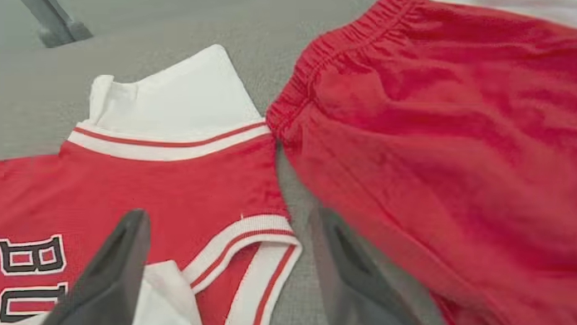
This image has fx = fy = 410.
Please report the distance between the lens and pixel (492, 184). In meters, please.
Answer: 0.170 meters.
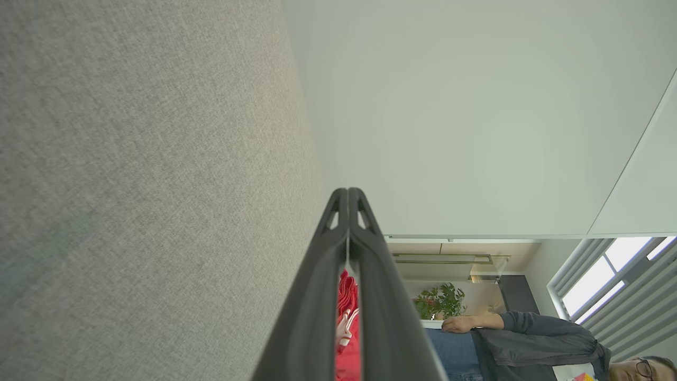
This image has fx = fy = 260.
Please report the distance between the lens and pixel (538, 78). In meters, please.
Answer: 0.520 meters.
